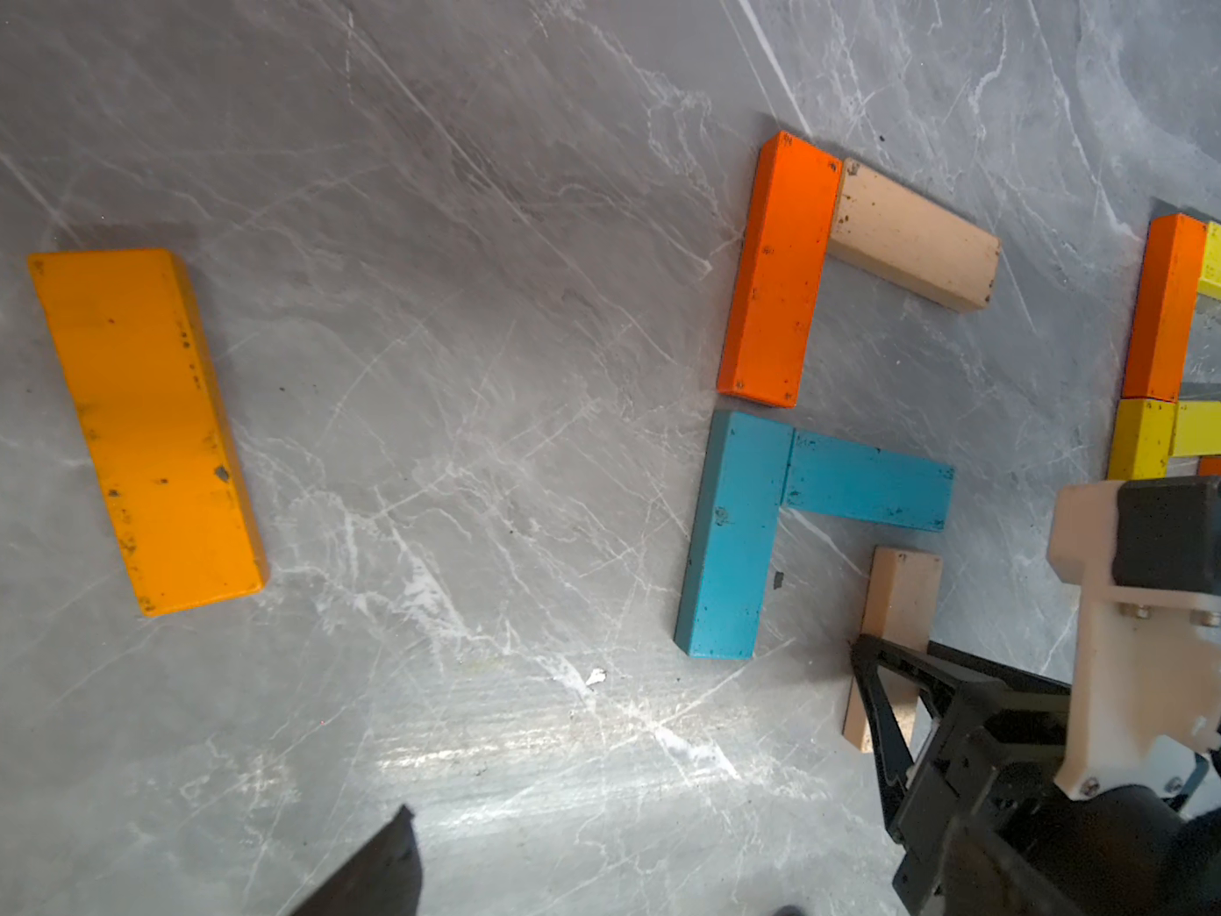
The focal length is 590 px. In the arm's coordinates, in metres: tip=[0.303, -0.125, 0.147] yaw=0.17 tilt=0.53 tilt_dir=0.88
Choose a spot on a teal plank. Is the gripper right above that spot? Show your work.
Teal plank: pixel (729, 538)
Spot straight below the gripper: (537, 619)
Gap right in the picture ≈ 0.070 m
Gap up in the picture ≈ 0.025 m
Picture right, in the arm's axes = (cos(yaw), sin(yaw)) = (cos(0.17), sin(0.17)) = (0.986, 0.169)
Picture up, in the arm's axes = (-sin(yaw), cos(yaw)) = (-0.169, 0.986)
Move = gap right × picture right + gap up × picture up = 0.070 × (0.986, 0.169) + 0.025 × (-0.169, 0.986) = (0.065, 0.036) m
Target = tip + move = (0.303, -0.125) + (0.065, 0.036) = (0.368, -0.089) m
Distance to move = √(0.065² + 0.036²) = 0.074 m
Lined up (within 0.02 m)? 0.074 ≥ 0.02, so no
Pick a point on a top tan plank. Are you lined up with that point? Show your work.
Top tan plank: pixel (911, 242)
Spot straight below the gripper: (537, 619)
Gap right in the picture ≈ 0.153 m
Gap up in the picture ≈ 0.135 m
Picture right, in the arm's axes = (cos(yaw), sin(yaw)) = (cos(0.17), sin(0.17)) = (0.986, 0.169)
Picture up, in the arm's axes = (-sin(yaw), cos(yaw)) = (-0.169, 0.986)
Move = gap right × picture right + gap up × picture up = 0.153 × (0.986, 0.169) + 0.135 × (-0.169, 0.986) = (0.128, 0.159) m
Target = tip + move = (0.303, -0.125) + (0.128, 0.159) = (0.431, 0.034) m
Distance to move = √(0.128² + 0.159²) = 0.204 m
Lined up (within 0.02 m)? 0.204 ≥ 0.02, so no
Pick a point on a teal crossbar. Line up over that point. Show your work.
Teal crossbar: pixel (865, 489)
Spot straight below the gripper: (537, 619)
Gap right in the picture ≈ 0.135 m
Gap up in the picture ≈ 0.041 m
Picture right, in the arm's axes = (cos(yaw), sin(yaw)) = (cos(0.17), sin(0.17)) = (0.986, 0.169)
Picture up, in the arm's axes = (-sin(yaw), cos(yaw)) = (-0.169, 0.986)
Move = gap right × picture right + gap up × picture up = 0.135 × (0.986, 0.169) + 0.041 × (-0.169, 0.986) = (0.126, 0.063) m
Target = tip + move = (0.303, -0.125) + (0.126, 0.063) = (0.429, -0.062) m
Distance to move = √(0.126² + 0.063²) = 0.141 m
Lined up before moving (within 0.02 m)? 0.141 ≥ 0.02, so no
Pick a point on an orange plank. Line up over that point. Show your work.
Orange plank: pixel (778, 268)
Spot straight below the gripper: (537, 619)
Gap right in the picture ≈ 0.090 m
Gap up in the picture ≈ 0.120 m
Picture right, in the arm's axes = (cos(yaw), sin(yaw)) = (cos(0.17), sin(0.17)) = (0.986, 0.169)
Picture up, in the arm's axes = (-sin(yaw), cos(yaw)) = (-0.169, 0.986)
Move = gap right × picture right + gap up × picture up = 0.090 × (0.986, 0.169) + 0.120 × (-0.169, 0.986) = (0.068, 0.134) m
Target = tip + move = (0.303, -0.125) + (0.068, 0.134) = (0.371, 0.009) m
Distance to move = √(0.068² + 0.134²) = 0.150 m
Lined up before moving (within 0.02 m)? 0.150 ≥ 0.02, so no
